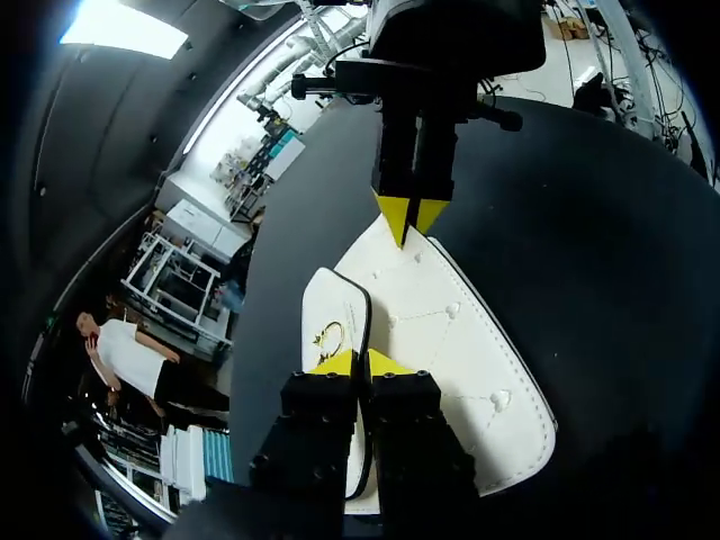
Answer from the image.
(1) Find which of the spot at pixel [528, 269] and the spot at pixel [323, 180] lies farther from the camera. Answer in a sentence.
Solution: Between the spot at pixel [323, 180] and the spot at pixel [528, 269], the one that lies farther from the camera is the spot at pixel [323, 180].
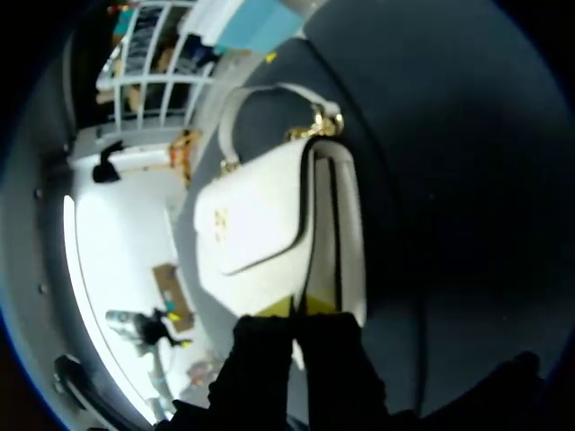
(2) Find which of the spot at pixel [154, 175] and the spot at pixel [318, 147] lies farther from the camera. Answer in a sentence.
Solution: Between the spot at pixel [318, 147] and the spot at pixel [154, 175], the one that lies farther from the camera is the spot at pixel [154, 175].
